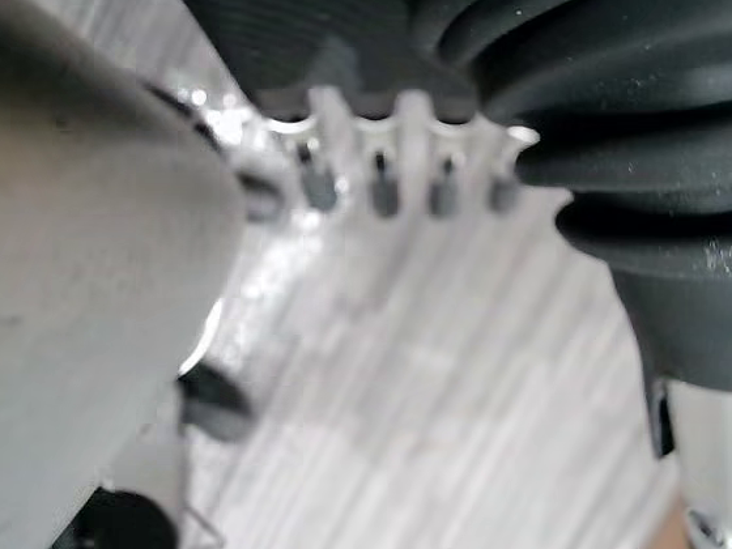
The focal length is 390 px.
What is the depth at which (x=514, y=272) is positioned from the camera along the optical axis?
2.087ft

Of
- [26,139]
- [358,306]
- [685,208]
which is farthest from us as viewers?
[358,306]

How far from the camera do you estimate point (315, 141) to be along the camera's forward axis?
0.131 m

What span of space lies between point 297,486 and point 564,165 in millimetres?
747

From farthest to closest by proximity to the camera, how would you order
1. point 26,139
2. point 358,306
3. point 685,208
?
point 358,306 → point 26,139 → point 685,208

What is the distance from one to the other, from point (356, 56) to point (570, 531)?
1081mm

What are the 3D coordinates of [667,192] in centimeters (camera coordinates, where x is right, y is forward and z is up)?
(4.7, 5.9, 1.3)

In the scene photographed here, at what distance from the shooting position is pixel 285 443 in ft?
2.178

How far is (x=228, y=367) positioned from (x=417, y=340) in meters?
0.296

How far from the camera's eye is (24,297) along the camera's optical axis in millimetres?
123

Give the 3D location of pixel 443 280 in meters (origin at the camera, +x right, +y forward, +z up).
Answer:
(0.126, 0.625, -0.010)

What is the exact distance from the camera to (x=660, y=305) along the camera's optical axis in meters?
0.065

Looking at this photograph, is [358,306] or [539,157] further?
[358,306]

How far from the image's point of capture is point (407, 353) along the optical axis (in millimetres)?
652

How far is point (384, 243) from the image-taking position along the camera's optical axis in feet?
1.968

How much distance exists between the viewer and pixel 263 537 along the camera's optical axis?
0.703m

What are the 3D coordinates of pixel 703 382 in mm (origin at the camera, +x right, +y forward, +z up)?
(57, 62, -18)

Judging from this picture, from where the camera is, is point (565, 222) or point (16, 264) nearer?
point (565, 222)

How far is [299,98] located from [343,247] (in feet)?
1.630

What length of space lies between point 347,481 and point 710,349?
0.738 m

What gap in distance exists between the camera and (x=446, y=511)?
0.751 meters

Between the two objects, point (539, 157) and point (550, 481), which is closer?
point (539, 157)

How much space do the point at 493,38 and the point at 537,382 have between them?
2.458ft
